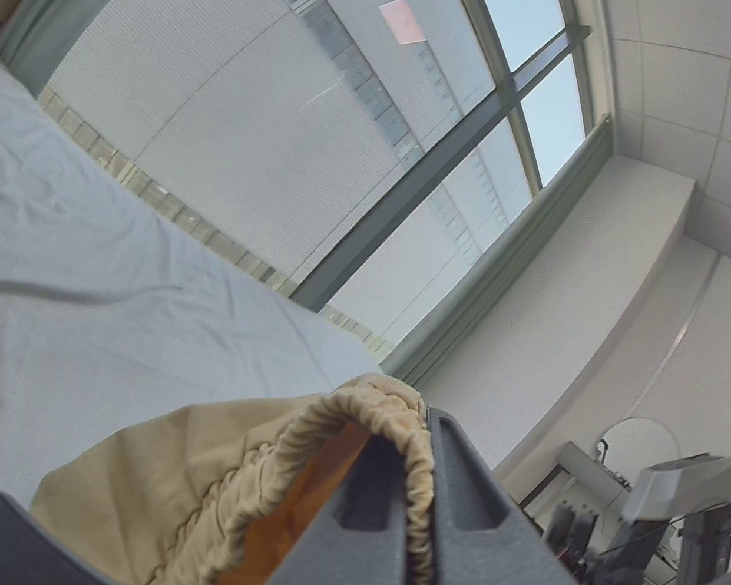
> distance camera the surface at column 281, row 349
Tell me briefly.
Roughly 35.1 inches.
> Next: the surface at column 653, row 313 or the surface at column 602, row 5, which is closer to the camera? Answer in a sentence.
It looks like the surface at column 602, row 5 is nearer.
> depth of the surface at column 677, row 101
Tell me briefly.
Maybe 43.1 inches.
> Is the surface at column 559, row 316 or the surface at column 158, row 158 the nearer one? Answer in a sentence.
It looks like the surface at column 158, row 158 is nearer.
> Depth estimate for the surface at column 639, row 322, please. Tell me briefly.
About 76.4 inches from the camera.
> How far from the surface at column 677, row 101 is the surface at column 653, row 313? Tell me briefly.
Just about 67.0 inches.
